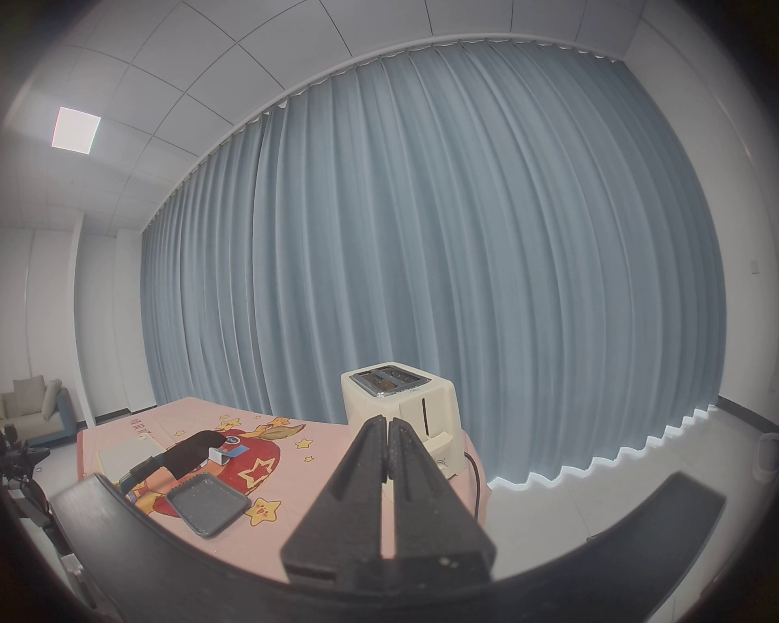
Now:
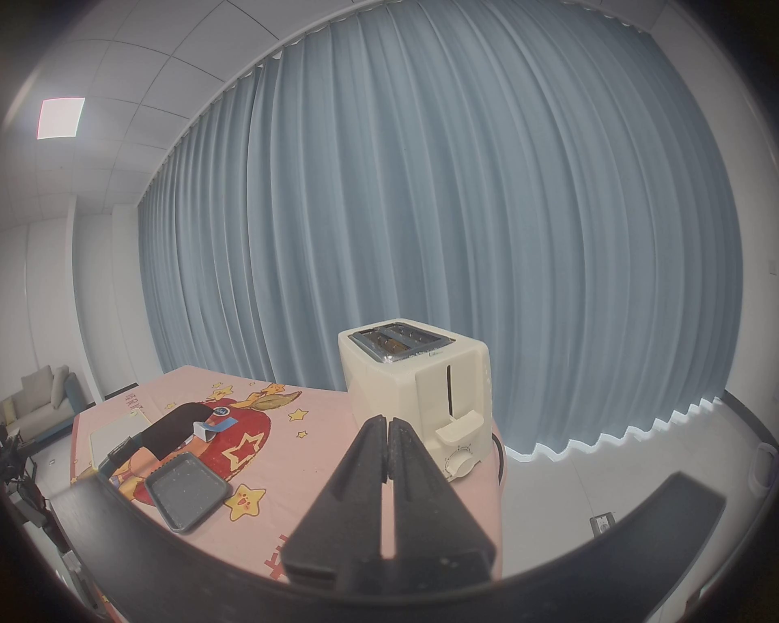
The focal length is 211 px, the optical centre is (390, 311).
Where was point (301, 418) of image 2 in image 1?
[307, 446]
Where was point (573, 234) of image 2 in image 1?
[549, 275]
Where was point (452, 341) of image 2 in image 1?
[428, 380]
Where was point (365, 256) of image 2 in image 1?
[361, 302]
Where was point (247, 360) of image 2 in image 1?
[245, 395]
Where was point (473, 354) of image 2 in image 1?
[442, 390]
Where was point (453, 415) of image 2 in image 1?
[429, 435]
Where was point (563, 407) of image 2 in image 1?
[552, 435]
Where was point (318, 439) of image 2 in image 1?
[323, 462]
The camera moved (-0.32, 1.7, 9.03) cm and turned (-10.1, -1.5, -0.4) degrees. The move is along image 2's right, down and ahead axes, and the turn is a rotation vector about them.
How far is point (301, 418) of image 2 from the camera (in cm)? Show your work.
In image 1: (307, 446)
Lens distortion: too large to triangulate
Estimated depth ≈ 35.9 cm
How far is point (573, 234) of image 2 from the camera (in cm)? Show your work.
In image 1: (549, 275)
Lens distortion: too large to triangulate
Estimated depth ≈ 64.8 cm
